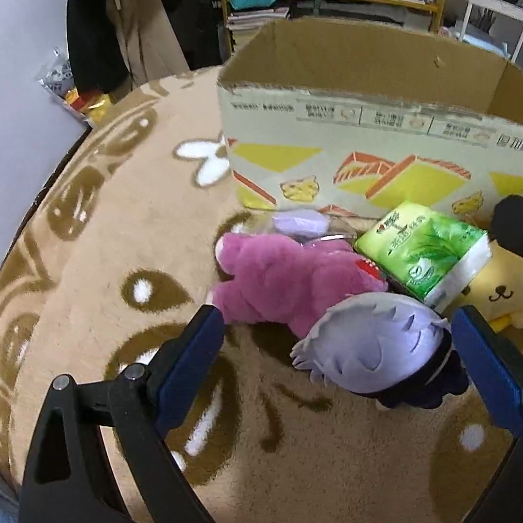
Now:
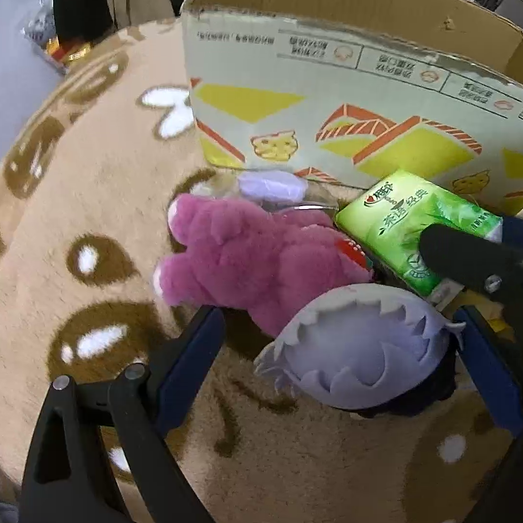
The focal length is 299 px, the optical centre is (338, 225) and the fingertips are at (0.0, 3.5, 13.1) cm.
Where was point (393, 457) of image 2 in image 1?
[418, 447]
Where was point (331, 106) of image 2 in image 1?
[343, 154]
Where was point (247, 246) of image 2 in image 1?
[286, 270]
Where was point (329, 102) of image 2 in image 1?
[341, 152]
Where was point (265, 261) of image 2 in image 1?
[300, 281]
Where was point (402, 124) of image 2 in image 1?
[402, 163]
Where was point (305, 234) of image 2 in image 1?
[330, 258]
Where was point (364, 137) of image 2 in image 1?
[372, 176]
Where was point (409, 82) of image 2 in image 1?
[401, 130]
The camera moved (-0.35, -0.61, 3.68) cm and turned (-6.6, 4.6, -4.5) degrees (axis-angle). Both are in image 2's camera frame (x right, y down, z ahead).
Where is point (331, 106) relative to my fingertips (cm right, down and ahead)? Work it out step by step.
In image 1: (343, 154)
Lens distortion: too large to triangulate
Depth by eye: about 14.0 cm
Right of the camera: about -0.3 cm
Down from the camera: about -5.9 cm
Offset = (right, down, depth) - fingertips = (-0.3, -5.9, 14.0) - (0.0, 3.5, 13.1) = (-0.3, -9.4, 0.9) cm
Between the fingers? no
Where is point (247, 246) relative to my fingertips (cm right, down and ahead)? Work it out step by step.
In image 1: (286, 270)
Lens distortion: small
Without the rotation = (286, 270) rotated by (6.6, -4.6, 4.5) degrees = (259, 231)
Parallax in y = 231 - 246 = -15 px
Pixels from centre = 231 - 225 = 6 px
Depth = (focal length * move down - pixels from centre * move ahead) / parallax = (299 * (-0.61) - 6 * 3.68) / (-15) = (-182.39 - 22.08) / (-15) = -204.47 / (-15) = 13.6 cm
Right of the camera: about -4.3 cm
Down from the camera: about 1.0 cm
Offset = (right, down, depth) - fingertips = (-4.3, 1.0, 13.6) - (0.0, 3.5, 13.1) = (-4.3, -2.5, 0.5) cm
Between the fingers? no
